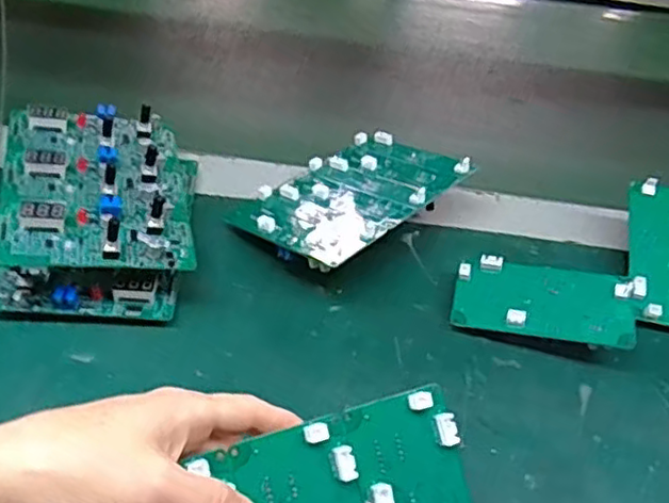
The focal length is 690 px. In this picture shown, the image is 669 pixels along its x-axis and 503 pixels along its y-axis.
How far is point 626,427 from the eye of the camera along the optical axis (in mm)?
383

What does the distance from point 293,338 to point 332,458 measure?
0.126 metres

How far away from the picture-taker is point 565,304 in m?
0.410

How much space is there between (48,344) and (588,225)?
368 mm

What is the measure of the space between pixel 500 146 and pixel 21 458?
472 millimetres

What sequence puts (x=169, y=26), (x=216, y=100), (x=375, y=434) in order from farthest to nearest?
(x=169, y=26) > (x=216, y=100) > (x=375, y=434)

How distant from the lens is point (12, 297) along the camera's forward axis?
382mm

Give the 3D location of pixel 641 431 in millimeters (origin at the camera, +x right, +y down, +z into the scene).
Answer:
(171, 100, 382)

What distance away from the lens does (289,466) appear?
27.8 cm

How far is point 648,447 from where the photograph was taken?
0.375 metres

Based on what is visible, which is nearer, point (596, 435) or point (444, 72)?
point (596, 435)

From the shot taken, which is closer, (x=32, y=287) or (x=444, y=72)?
(x=32, y=287)

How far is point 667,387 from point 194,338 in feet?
0.909

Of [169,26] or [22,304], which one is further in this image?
[169,26]

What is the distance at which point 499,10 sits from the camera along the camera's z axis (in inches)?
29.82

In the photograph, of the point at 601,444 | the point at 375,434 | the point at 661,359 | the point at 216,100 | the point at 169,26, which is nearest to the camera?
the point at 375,434

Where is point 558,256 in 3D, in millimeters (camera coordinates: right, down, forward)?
(154, 3, 474)

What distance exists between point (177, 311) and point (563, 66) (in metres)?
0.488

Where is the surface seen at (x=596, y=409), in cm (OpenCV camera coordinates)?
(14.8, 8.9, 38.9)

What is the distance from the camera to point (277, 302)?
16.51 inches

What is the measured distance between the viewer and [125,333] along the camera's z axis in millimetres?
392

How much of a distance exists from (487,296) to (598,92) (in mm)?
351

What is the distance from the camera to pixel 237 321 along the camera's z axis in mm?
406
